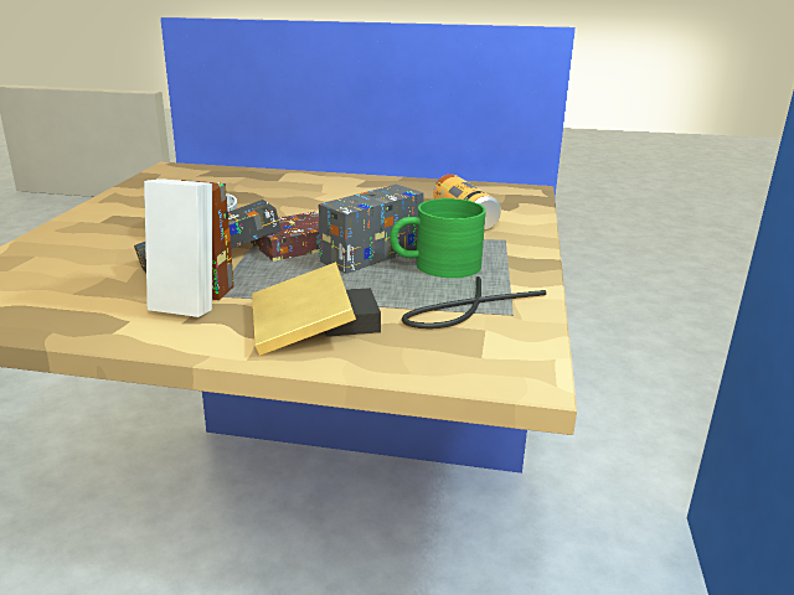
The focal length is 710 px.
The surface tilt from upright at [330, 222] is 0 degrees.
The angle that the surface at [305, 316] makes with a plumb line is 72 degrees.
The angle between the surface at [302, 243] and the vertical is 0 degrees.
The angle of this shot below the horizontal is 25 degrees.
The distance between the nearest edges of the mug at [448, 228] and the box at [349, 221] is 2.2 cm.
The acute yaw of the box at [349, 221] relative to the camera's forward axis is 45 degrees.
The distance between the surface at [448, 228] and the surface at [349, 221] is 12.0 cm.
